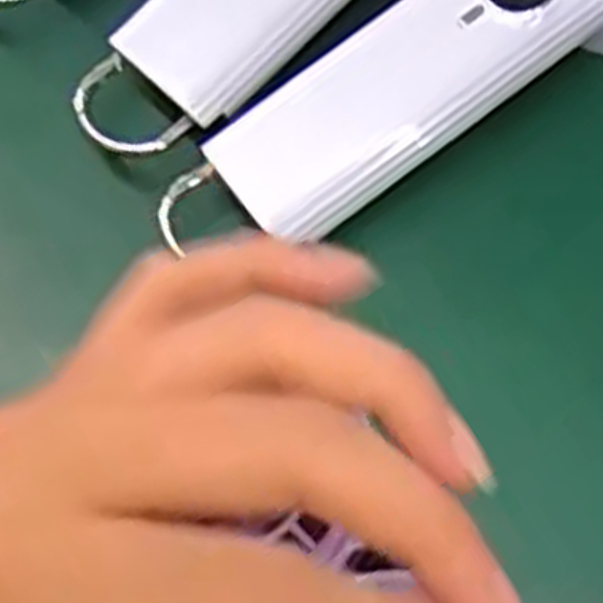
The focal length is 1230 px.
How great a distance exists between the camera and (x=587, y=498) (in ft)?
1.170

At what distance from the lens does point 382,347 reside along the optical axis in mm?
224

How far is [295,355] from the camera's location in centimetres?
22.0

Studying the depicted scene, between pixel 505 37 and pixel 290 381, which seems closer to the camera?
pixel 290 381

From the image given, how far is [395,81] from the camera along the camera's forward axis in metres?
0.338

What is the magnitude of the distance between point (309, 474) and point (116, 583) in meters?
0.036

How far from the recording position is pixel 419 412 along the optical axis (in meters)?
0.222

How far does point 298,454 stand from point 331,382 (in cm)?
1.6

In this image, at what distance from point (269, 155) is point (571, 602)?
15.3 cm

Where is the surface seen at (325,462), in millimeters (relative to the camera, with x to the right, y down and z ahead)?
(4, 27, 210)

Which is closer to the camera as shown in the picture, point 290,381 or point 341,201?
point 290,381

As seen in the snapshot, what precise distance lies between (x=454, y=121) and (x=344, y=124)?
31mm

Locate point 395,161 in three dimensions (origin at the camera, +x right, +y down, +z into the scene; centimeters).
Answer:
(2.6, -3.9, 34.1)

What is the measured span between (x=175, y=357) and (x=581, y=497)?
0.572 ft

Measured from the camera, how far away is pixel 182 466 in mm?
209

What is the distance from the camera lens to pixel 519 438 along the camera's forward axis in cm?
35.5

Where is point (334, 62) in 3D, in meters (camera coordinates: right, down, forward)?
(0.010, -0.068, 0.345)

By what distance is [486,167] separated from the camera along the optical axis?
13.97 inches

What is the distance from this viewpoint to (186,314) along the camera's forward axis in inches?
9.11

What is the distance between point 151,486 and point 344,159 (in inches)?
5.92
